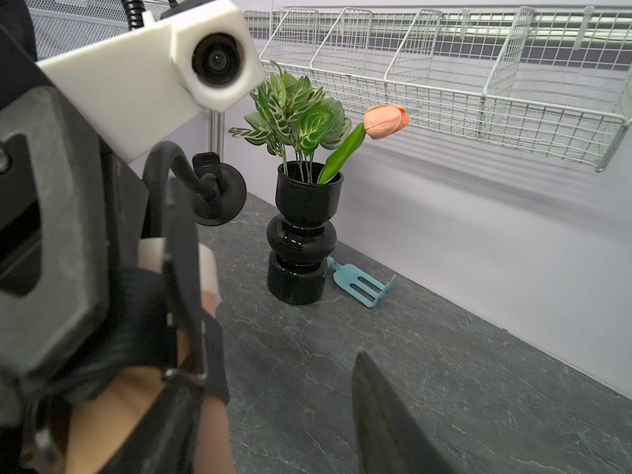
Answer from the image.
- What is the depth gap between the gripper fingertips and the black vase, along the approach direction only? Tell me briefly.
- Estimated 32.4 centimeters.
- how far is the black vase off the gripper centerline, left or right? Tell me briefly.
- Around 3.7 centimeters to the right.
